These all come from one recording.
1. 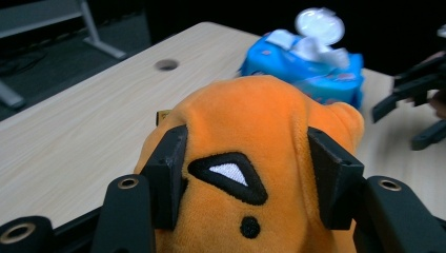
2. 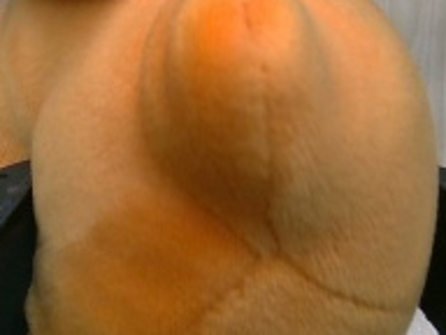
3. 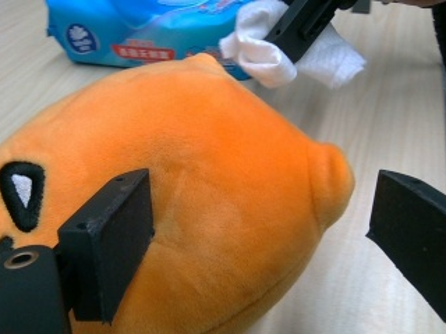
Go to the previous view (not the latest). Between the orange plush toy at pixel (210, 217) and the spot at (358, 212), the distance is 0.018 m.
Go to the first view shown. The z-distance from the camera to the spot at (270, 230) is 0.075 m.
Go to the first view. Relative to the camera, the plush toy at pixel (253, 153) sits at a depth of 0.084 m.
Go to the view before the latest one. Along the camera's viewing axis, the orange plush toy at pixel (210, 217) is 0.064 m out.
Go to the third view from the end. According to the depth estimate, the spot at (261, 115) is 0.091 m from the camera.
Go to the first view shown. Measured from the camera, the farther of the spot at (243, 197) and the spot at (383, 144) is the spot at (383, 144).
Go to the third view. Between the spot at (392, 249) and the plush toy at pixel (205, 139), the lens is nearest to the spot at (392, 249).
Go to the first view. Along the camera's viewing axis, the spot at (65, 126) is 0.342 m out.
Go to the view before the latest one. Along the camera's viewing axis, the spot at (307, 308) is 0.064 m out.
